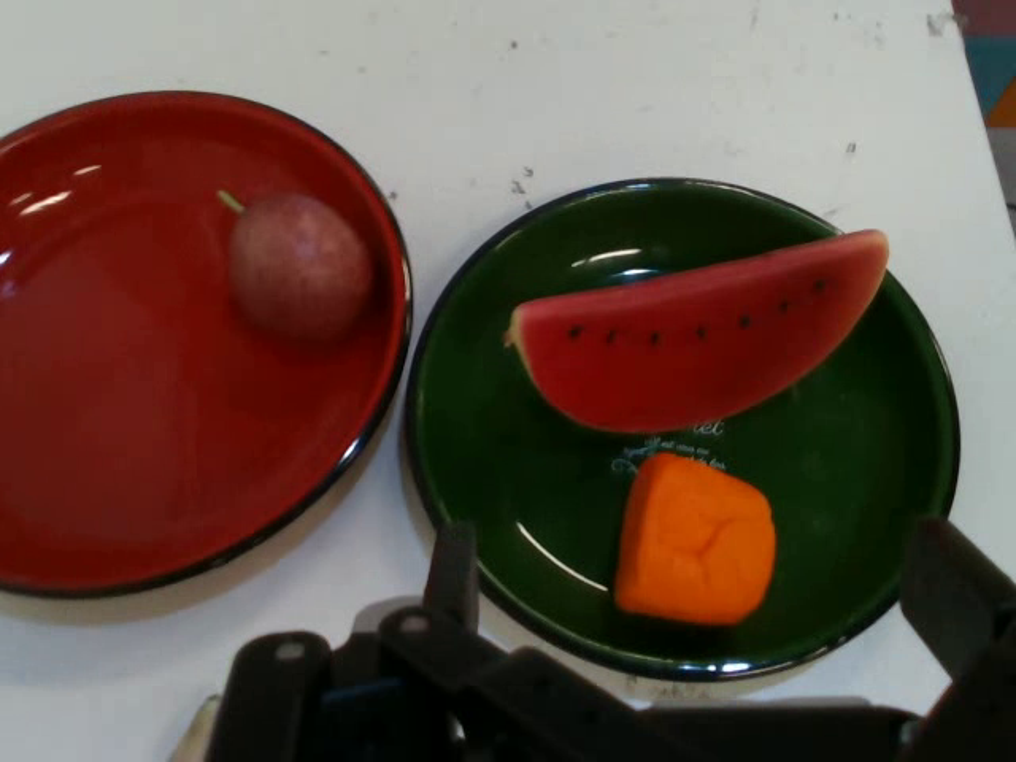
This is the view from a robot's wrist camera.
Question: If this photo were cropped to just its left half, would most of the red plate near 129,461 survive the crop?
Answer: yes

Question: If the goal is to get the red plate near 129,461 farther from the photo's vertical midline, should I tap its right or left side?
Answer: right

